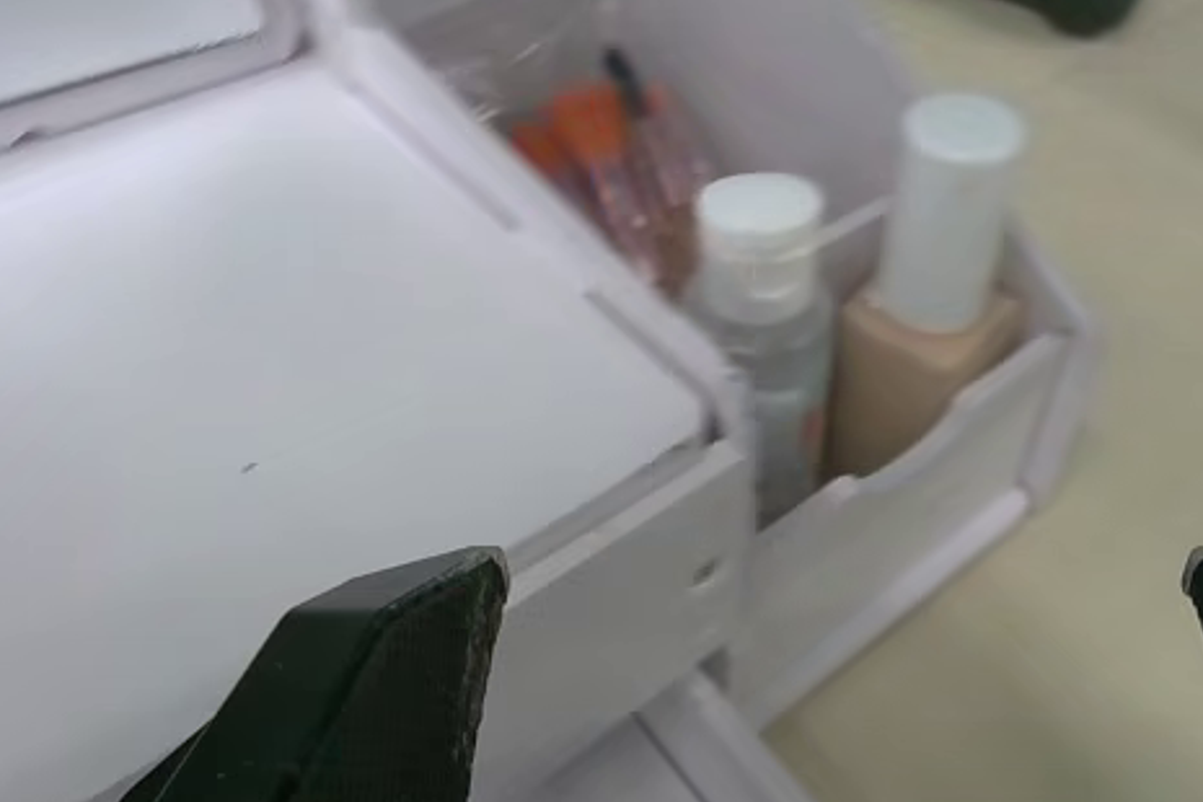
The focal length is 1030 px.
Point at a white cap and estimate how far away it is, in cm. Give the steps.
Location: (966, 140)
Opposite edges: (930, 329), (970, 94)
Apparent span = √((970 - 930)² + (329 - 94)²) = 238 px
Physical span ≈ 5.0 cm
Depth = focal length × physical span / apparent span = 1030 × 5.0 / 238 = 21.6 cm
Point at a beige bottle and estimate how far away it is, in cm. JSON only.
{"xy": [930, 324], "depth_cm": 23.2}
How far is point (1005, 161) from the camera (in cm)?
20.6
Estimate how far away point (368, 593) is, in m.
0.08
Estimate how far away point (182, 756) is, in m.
0.07
